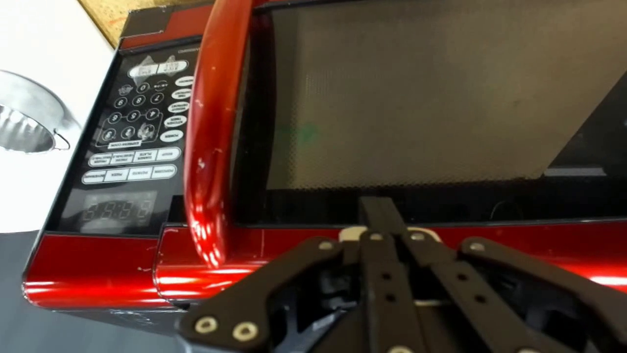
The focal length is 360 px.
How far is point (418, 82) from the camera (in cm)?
21.7
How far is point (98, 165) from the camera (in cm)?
25.1
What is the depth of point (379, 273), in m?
0.099
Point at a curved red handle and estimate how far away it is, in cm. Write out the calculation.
Pixel: (223, 47)
Endpoints: (187, 129), (232, 133)
Size in pixels = √((232 − 187)² + (133 − 129)²) = 45 px
Physical size ≈ 2.1 cm
Depth = focal length × physical size / size in pixels = 360 × 2.1 / 45 = 16.8 cm
